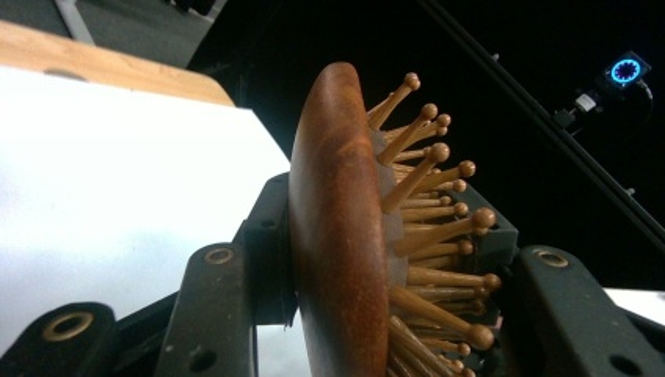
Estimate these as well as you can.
| wooden hairbrush (x, y) | (x=337, y=236) |
| the spot at pixel (x=631, y=148) depth value | 85.8cm |
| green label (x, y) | Not visible |
